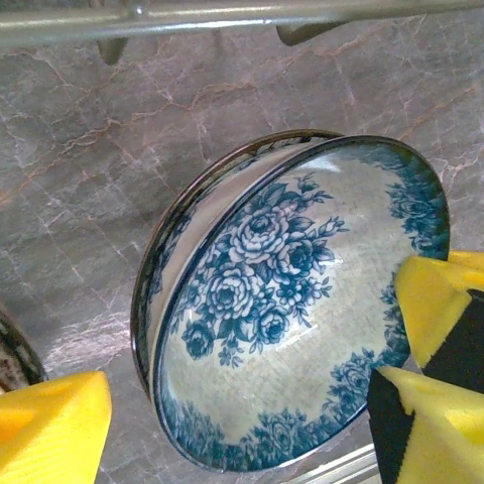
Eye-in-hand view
The way the blue-and-white bowl at (278,323) must go, vertically in the frame, to land at the blue-white flower bowl at (189,219) is up.
Left/right direction to push the blue-white flower bowl at (189,219) to the blue-and-white bowl at (278,323): right.
Pushing the blue-and-white bowl at (278,323) to the blue-white flower bowl at (189,219) moves it, in depth from the camera, closer
